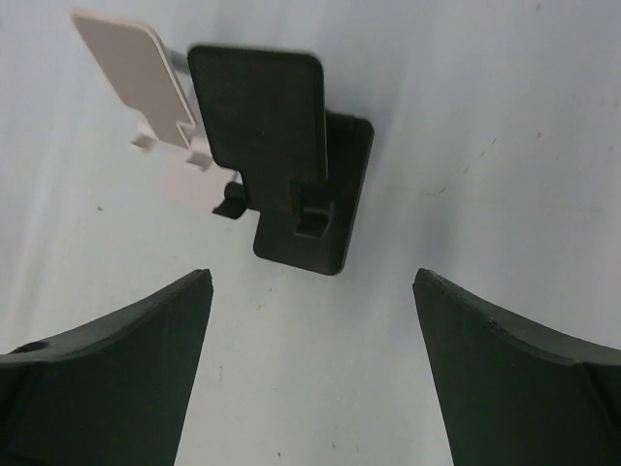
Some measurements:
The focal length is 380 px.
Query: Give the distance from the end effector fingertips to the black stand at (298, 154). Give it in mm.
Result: Roughly 91 millimeters
